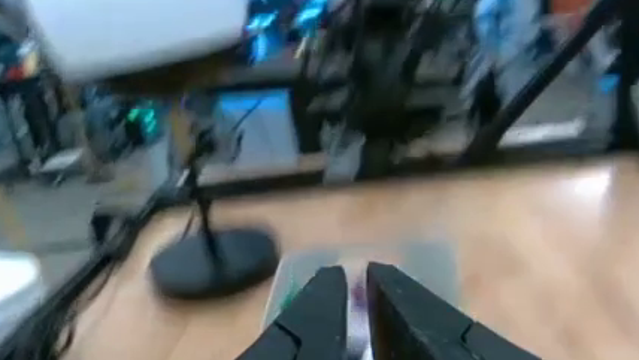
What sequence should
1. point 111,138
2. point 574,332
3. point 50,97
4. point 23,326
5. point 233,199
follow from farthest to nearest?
point 111,138 → point 50,97 → point 233,199 → point 23,326 → point 574,332

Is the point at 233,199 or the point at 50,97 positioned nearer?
the point at 233,199

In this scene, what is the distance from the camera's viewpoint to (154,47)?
400 mm

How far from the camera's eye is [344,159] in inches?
31.44

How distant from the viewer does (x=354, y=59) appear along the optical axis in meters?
0.55

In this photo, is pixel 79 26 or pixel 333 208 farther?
pixel 333 208

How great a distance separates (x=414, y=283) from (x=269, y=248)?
0.46 metres

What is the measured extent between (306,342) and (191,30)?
15.30 inches

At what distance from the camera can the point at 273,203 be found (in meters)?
0.75

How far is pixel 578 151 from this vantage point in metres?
0.72

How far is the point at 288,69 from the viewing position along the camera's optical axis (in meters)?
1.21

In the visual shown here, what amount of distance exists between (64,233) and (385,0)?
2.94 m

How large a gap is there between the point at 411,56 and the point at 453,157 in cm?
24.9

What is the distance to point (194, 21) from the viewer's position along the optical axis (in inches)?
16.17

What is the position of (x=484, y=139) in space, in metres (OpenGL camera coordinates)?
(0.255, 0.062, -0.758)

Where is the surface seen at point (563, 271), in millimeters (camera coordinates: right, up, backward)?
(231, -87, -461)

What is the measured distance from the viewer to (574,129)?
80.5 centimetres

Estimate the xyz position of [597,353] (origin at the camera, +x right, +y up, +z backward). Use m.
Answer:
(0.205, -0.128, -0.356)

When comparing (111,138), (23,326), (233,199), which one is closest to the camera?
(23,326)

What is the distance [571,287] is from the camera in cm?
43.4

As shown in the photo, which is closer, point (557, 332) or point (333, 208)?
point (557, 332)

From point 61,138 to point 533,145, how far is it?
4.47m

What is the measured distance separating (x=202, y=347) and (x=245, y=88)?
0.91m
